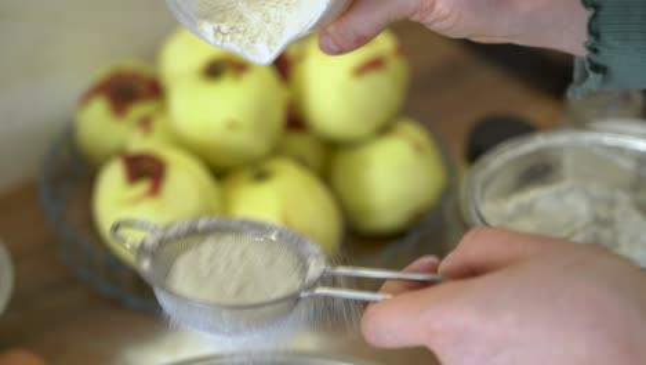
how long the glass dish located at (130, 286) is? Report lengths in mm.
About 247 millimetres, I think.

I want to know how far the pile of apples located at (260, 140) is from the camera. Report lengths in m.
It's roughly 0.766 metres from the lens.

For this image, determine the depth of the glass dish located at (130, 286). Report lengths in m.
0.755 metres from the camera.

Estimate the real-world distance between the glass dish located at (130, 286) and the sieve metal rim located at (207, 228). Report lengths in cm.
Around 9.4 centimetres.

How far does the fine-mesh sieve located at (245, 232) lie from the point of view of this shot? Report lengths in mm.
It's roughly 685 millimetres from the lens.

